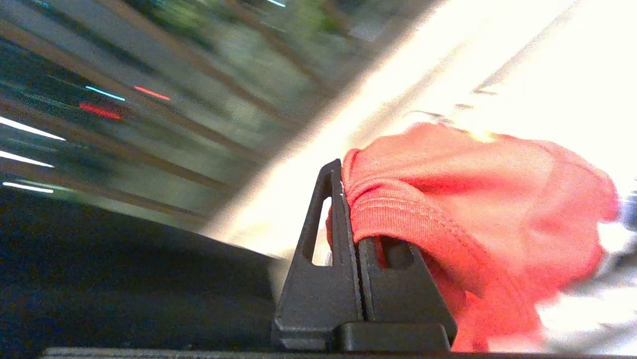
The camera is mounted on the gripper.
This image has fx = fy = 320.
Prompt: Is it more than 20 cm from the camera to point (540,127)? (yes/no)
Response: Yes

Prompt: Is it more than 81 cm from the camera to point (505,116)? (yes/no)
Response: No

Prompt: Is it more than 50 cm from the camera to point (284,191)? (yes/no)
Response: Yes

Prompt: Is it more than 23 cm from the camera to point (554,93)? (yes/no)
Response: Yes

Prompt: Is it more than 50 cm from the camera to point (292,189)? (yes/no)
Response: Yes

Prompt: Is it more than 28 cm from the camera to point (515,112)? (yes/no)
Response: Yes

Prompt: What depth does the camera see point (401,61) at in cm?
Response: 76

